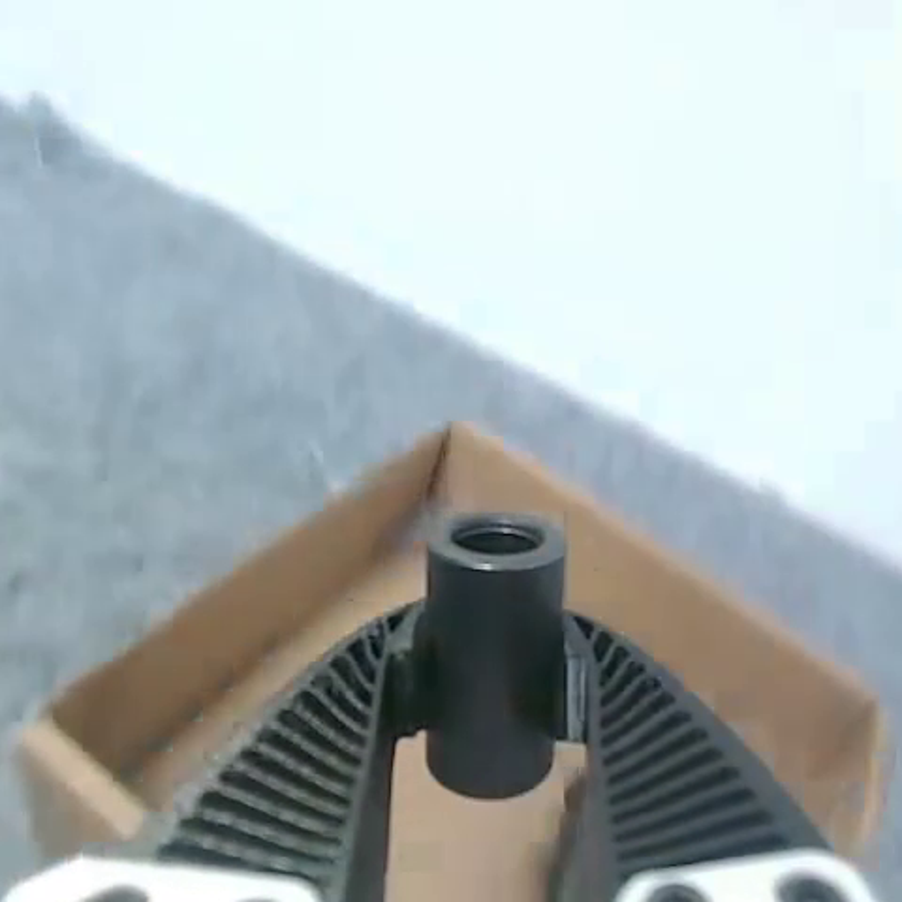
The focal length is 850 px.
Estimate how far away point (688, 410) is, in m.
0.501
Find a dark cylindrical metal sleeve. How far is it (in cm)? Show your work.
Pixel: (485, 724)
Opposite edges: (423, 654), (562, 657)
Size in the image = √((562 - 423)² + (657 - 654)²) = 139 px
True size ≈ 1.9 cm
Distance = focal length × true size / size in the image = 850 × 1.9 / 139 = 11.6 cm
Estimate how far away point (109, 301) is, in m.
0.427
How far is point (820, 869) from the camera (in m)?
0.075
